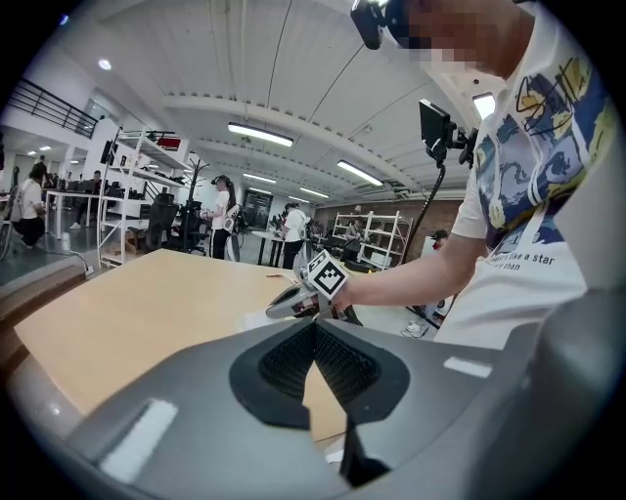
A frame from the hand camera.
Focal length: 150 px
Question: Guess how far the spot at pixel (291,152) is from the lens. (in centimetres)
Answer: About 332.9 centimetres.

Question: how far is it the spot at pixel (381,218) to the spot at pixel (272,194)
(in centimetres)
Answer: 384.1 centimetres or so.

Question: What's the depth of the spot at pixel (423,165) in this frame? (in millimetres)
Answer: That's 2273 millimetres.

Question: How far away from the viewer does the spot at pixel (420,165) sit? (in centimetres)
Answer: That's 232.1 centimetres.

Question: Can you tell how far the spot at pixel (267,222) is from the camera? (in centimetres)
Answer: About 535.5 centimetres from the camera.

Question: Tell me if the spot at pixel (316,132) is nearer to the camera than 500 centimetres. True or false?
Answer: True.

